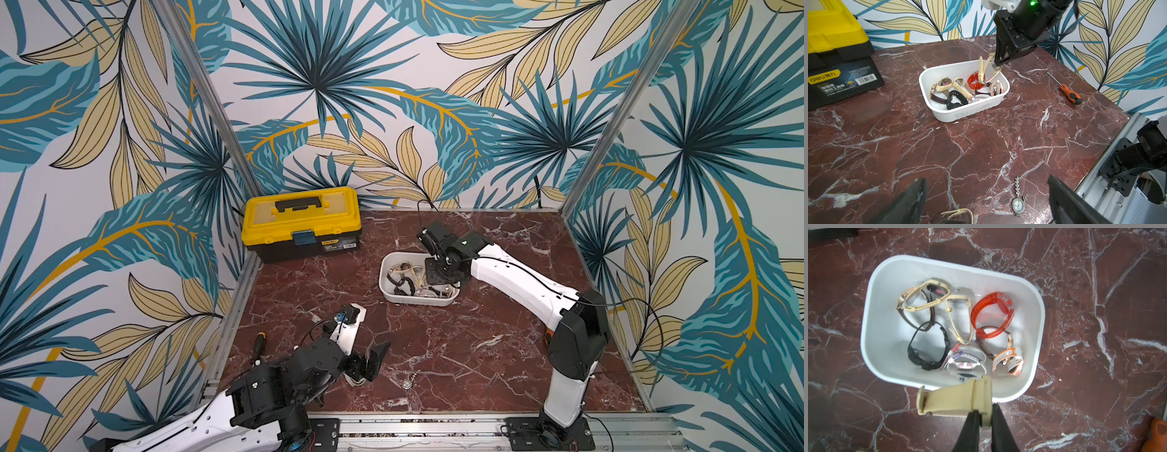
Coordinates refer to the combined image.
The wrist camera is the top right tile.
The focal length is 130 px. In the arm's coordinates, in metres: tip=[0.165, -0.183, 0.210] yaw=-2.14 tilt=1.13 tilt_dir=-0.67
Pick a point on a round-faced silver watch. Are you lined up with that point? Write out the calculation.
Round-faced silver watch: at (1017, 205)
Spot straight below the gripper: (966, 202)
Gap right in the image ≈ 0.108 m
Gap up in the image ≈ -0.007 m
Image right, in the arm's axes = (cos(yaw), sin(yaw)) = (cos(-2.14), sin(-2.14)) = (-0.539, -0.842)
Image up, in the arm's axes = (-sin(yaw), cos(yaw)) = (0.842, -0.539)
Move = gap right × image right + gap up × image up = 0.108 × (-0.539, -0.842) + (-0.007) × (0.842, -0.539) = (-0.064, -0.087) m
New position = tip + move = (0.165, -0.183) + (-0.064, -0.087) = (0.101, -0.270) m
Length of the move = √((-0.064)² + (-0.087)²) = 0.108 m
Lined up (within 0.02 m)? 0.108 ≥ 0.02, so no
